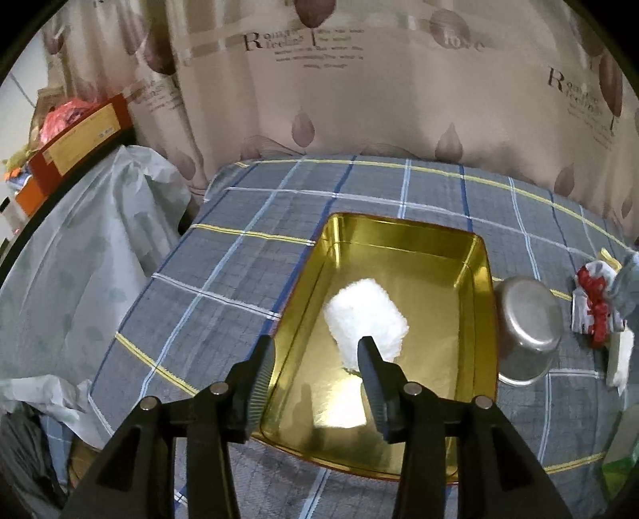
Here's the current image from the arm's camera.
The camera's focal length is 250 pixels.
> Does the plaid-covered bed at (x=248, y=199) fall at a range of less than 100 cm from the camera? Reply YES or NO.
YES
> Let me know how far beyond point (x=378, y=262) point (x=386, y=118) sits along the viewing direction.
Point (x=386, y=118) is 8.3 cm farther back.
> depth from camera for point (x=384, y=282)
Around 25.5 cm.
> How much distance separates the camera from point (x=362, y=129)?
Looks like 39.2 cm.
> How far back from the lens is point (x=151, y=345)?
I'd say 24.0 cm.
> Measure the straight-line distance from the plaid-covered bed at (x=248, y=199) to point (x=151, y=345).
Around 28.2 cm, point to point.
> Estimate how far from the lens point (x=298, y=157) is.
That's 47.0 cm.
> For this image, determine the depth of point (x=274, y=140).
I'd say 47.9 cm.
